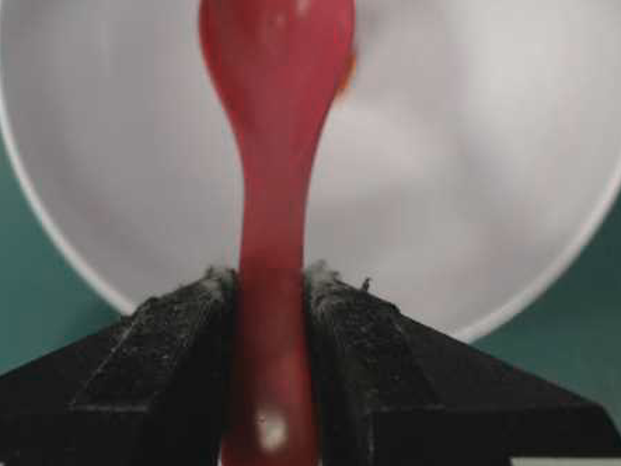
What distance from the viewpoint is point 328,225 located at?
26.4 cm

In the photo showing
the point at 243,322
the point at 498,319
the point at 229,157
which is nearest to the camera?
the point at 243,322

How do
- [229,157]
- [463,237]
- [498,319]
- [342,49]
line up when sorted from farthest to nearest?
[229,157] → [463,237] → [498,319] → [342,49]

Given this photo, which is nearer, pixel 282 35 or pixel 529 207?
pixel 282 35

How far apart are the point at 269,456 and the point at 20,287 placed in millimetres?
175

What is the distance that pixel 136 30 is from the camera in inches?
10.04

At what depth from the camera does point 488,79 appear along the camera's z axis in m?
0.253

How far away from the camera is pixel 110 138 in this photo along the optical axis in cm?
24.8

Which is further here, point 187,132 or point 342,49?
point 187,132

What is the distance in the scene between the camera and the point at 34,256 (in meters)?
0.300

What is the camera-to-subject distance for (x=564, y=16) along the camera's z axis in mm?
225

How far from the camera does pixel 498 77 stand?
0.250m

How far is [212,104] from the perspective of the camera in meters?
0.268

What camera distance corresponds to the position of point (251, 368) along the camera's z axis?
0.158 meters

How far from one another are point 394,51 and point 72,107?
92 millimetres

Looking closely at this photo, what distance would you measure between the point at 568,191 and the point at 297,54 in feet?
0.256

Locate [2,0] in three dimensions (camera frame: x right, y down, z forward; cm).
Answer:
(-7.3, -5.5, 21.5)

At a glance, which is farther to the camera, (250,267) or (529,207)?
(529,207)

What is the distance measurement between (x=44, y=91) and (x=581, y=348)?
174 millimetres

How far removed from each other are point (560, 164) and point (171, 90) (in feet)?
0.366

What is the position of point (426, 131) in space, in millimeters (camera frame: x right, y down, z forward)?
(33, -29, 263)

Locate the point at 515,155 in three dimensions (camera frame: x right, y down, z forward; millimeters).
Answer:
(53, -20, 240)

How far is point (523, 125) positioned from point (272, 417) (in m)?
0.121
